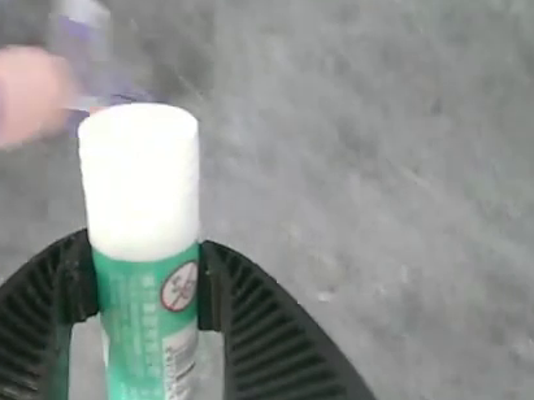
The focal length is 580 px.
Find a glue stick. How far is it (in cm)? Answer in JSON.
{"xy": [139, 148], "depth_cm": 10.9}
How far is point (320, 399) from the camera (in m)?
0.086
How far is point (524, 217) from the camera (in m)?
0.257
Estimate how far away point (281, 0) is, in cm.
23.9
